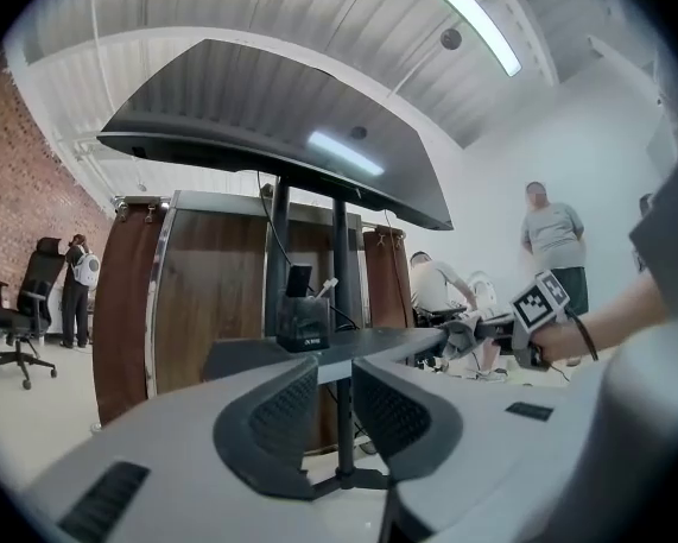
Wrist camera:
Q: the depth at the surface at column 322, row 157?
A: 480 millimetres
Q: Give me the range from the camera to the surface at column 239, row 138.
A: 356 millimetres
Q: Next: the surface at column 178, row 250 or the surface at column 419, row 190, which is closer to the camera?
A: The surface at column 178, row 250
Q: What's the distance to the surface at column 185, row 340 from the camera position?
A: 435 millimetres
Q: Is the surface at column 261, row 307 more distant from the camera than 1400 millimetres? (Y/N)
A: N
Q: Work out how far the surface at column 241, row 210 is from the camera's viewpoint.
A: 616 millimetres
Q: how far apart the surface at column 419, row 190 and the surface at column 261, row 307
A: 823 millimetres
